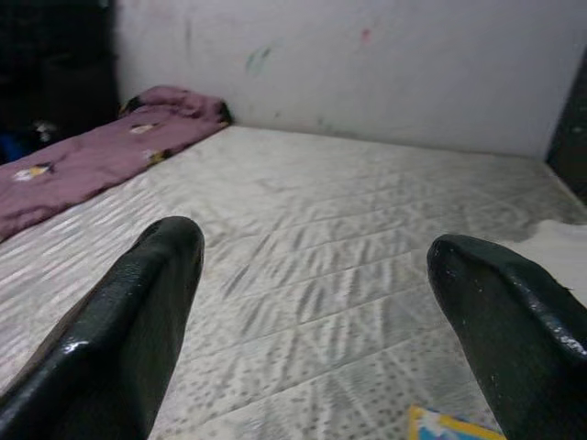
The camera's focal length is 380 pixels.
The point at 72,150 has a depth from the camera of 51.2 inches.
Seen from the camera, the point at 507,199 lies at a depth of 43.1 inches.
The point at 49,196 lies at roughly 39.0 inches from the camera.
Depth comparison of the point at 337,222 and the point at 276,181: the farther is the point at 276,181.
